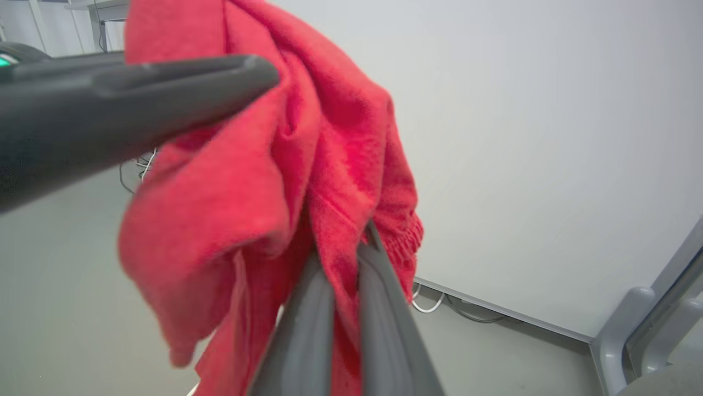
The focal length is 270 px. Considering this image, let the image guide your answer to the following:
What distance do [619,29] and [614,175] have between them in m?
0.22

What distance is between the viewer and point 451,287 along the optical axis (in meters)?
0.66

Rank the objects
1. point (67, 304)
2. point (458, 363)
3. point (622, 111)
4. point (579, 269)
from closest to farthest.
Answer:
point (622, 111) < point (579, 269) < point (458, 363) < point (67, 304)

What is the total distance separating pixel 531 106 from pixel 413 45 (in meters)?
0.23

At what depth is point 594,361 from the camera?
0.53 meters

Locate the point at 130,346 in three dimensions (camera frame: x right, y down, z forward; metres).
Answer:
(-0.484, 0.333, 0.572)

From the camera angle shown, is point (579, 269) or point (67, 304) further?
point (67, 304)

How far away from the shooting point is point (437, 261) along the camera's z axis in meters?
0.65

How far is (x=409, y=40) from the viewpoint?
1.571ft

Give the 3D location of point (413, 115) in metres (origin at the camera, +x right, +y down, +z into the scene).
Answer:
(0.127, -0.159, 0.530)

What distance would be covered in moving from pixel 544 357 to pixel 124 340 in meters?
0.96

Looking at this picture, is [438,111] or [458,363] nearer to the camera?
[438,111]

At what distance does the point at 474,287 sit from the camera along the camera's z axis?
24.75 inches

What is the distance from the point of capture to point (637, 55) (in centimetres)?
35.1

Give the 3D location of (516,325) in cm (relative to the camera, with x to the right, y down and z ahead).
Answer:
(42.6, 32.8, 66.8)

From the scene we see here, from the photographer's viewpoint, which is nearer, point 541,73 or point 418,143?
point 541,73

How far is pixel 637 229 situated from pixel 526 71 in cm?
33.2

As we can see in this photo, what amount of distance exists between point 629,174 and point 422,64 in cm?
38.4

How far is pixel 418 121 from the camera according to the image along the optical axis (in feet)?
1.74

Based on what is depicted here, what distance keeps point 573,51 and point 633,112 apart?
12.8 cm

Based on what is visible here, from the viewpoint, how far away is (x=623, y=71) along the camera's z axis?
36.5 centimetres

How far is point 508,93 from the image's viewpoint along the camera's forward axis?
0.44m

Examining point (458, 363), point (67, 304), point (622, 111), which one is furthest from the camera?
point (67, 304)
